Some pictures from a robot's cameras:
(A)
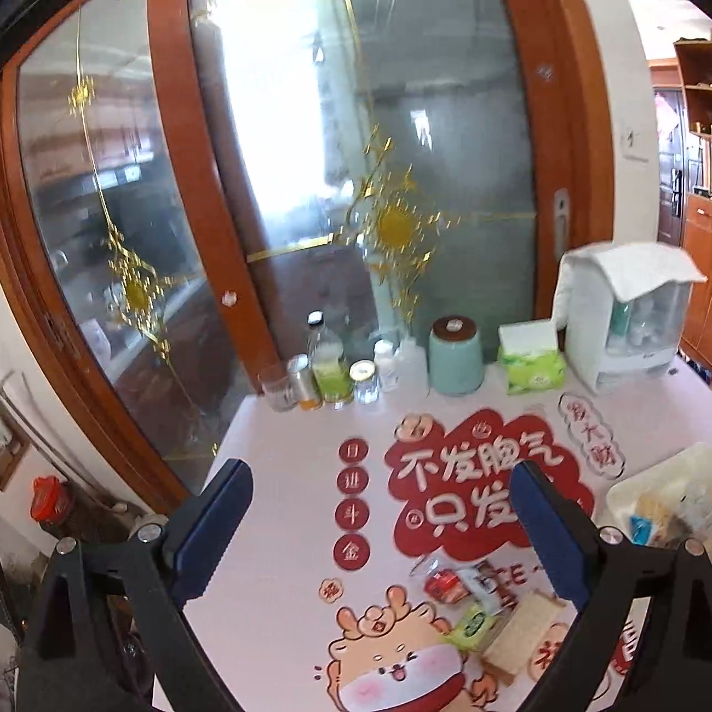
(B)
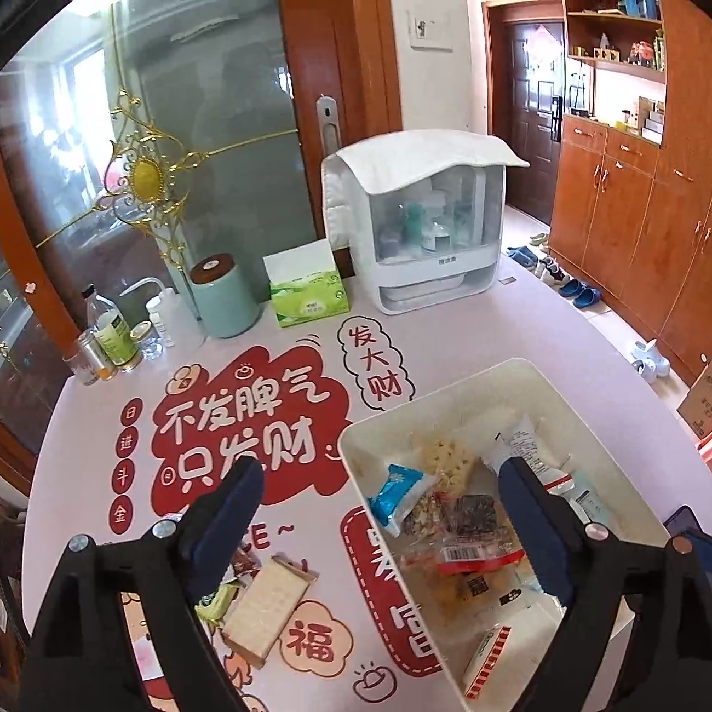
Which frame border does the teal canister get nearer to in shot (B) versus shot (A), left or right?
left

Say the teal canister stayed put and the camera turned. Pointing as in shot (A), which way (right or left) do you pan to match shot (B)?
right

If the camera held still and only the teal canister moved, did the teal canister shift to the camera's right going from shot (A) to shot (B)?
no

